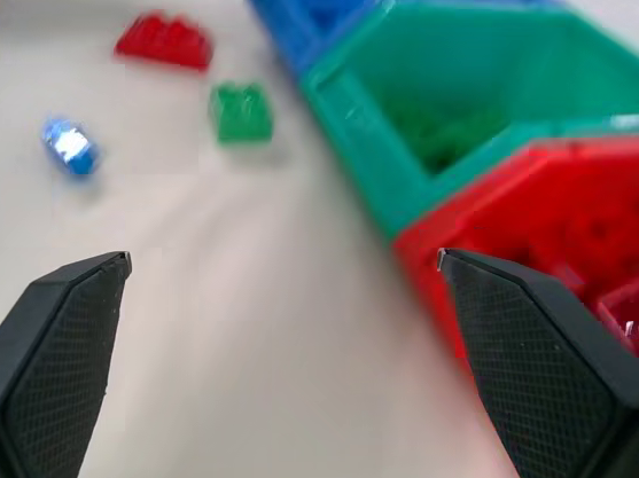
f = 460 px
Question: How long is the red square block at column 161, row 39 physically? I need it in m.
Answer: 0.056 m.

